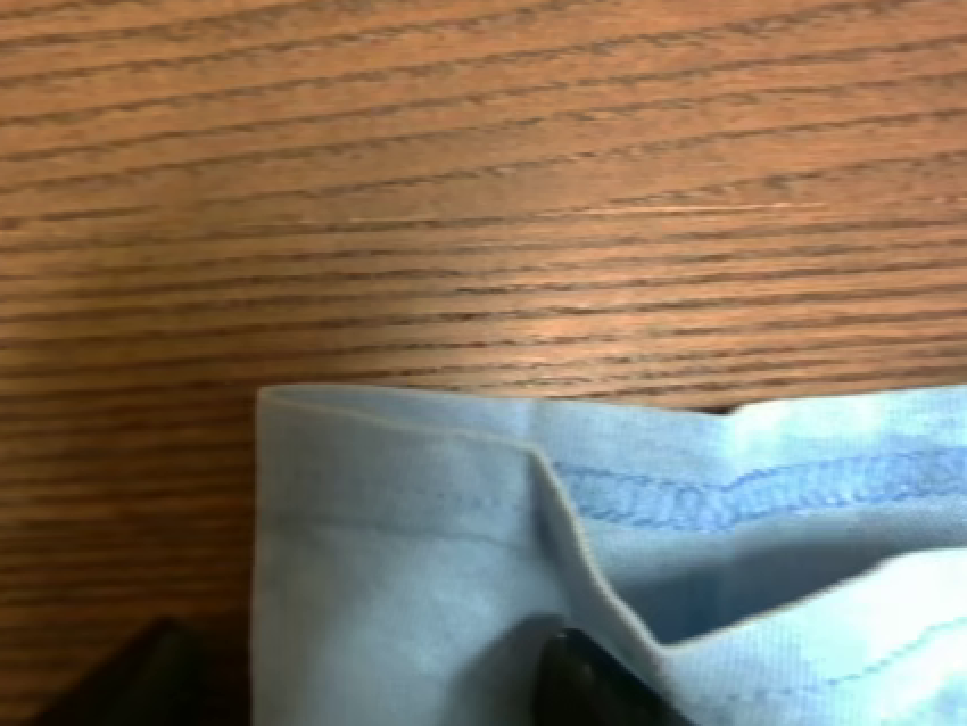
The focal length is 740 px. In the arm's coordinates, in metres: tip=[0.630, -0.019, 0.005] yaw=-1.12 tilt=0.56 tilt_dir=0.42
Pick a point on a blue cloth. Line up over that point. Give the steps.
Blue cloth: pixel (817, 554)
Where the gripper would land: (366, 656)
Offset right in the image ≈ 0.058 m
Offset up in the image ≈ 0.014 m
Image right, in the arm's axes = (cos(yaw), sin(yaw)) = (cos(-1.12), sin(-1.12)) = (0.436, -0.900)
Image up, in the arm's axes = (-sin(yaw), cos(yaw)) = (0.900, 0.436)
Move = offset right × image right + offset up × image up = 0.058 × (0.436, -0.900) + 0.014 × (0.900, 0.436) = (0.038, -0.046) m
New position = tip + move = (0.630, -0.019) + (0.038, -0.046) = (0.668, -0.065) m
Distance to move = √(0.038² + (-0.046)²) = 0.060 m
Lined up already (within 0.02 m)? 0.060 ≥ 0.02, so no
